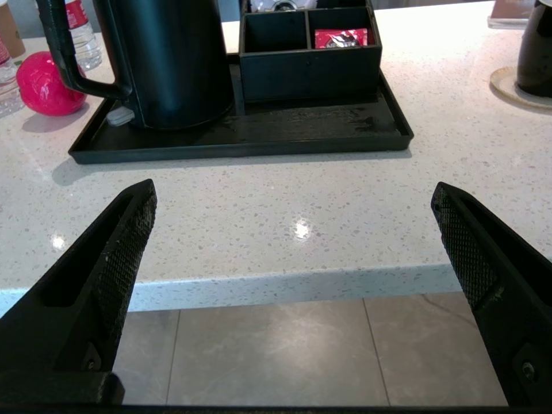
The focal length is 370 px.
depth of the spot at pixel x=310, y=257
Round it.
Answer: ~28 centimeters
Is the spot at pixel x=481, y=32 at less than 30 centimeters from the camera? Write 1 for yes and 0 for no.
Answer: 0
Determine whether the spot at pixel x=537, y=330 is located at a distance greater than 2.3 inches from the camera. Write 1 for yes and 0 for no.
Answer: 1
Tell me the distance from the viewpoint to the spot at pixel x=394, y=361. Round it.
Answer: ~108 centimeters
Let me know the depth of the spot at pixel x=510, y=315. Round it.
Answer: ~9 centimeters
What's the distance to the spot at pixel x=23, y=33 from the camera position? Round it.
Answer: ~73 centimeters
